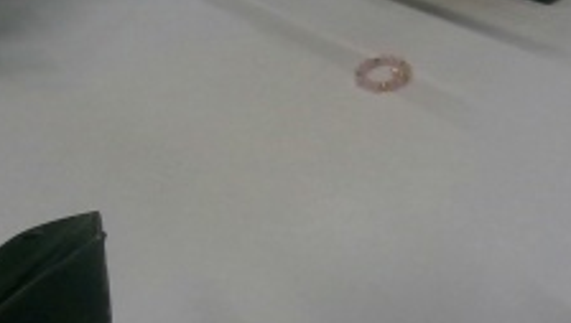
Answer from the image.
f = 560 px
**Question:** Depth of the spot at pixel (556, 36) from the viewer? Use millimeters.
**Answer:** about 270 millimeters

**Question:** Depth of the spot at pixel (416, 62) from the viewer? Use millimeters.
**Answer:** about 269 millimeters

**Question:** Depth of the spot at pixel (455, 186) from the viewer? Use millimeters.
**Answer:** about 200 millimeters

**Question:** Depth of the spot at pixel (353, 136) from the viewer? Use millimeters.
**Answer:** about 232 millimeters

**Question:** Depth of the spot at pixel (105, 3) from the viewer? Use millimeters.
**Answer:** about 378 millimeters

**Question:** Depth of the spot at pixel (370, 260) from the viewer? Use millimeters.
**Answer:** about 179 millimeters

